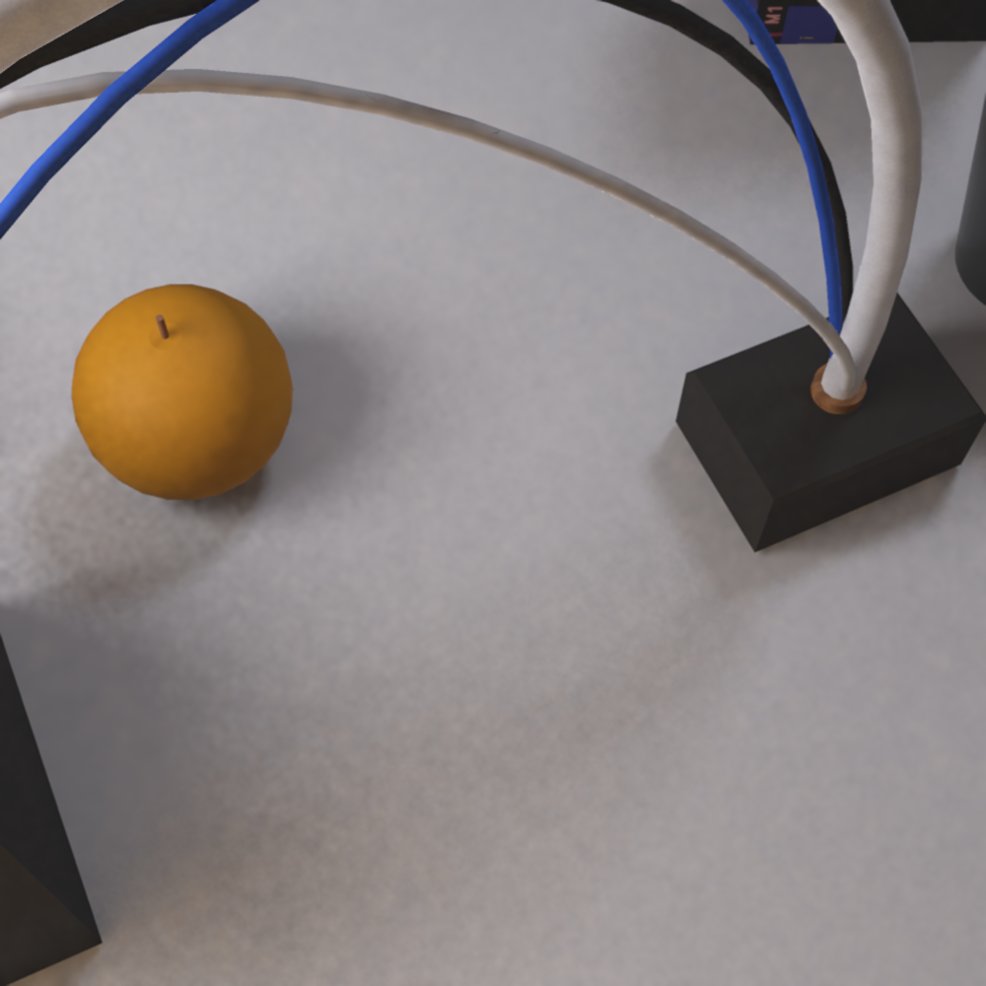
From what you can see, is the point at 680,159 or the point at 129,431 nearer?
the point at 129,431

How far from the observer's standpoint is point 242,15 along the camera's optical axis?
25.29 inches

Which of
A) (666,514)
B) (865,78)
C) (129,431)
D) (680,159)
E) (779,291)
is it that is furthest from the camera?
(680,159)

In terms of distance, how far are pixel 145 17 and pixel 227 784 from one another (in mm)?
276

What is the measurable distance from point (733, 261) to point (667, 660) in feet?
0.505

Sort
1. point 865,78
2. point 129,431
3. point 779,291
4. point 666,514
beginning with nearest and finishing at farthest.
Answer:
1. point 865,78
2. point 779,291
3. point 129,431
4. point 666,514

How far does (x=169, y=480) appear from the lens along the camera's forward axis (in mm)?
491

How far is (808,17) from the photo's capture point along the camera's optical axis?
622mm

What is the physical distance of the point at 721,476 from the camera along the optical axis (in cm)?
52.3

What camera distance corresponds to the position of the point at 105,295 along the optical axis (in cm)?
57.2

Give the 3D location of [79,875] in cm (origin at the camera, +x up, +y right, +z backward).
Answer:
(-11.8, -12.7, -46.4)

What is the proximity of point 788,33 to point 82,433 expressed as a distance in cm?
33.8

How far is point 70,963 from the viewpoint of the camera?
17.90 inches

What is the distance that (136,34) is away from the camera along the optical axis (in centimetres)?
63.7

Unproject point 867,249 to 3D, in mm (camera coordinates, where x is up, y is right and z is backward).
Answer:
(71, 110, -441)

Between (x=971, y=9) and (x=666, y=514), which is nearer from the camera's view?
(x=666, y=514)

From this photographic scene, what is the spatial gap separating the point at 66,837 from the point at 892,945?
0.257 m

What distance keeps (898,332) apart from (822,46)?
174 mm

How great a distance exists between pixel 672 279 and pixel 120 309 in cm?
21.0

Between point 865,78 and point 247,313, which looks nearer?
point 865,78

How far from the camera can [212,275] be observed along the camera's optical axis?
1.893 ft

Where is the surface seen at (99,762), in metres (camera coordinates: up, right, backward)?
(-0.087, -0.127, -0.485)

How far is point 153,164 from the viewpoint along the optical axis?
603mm
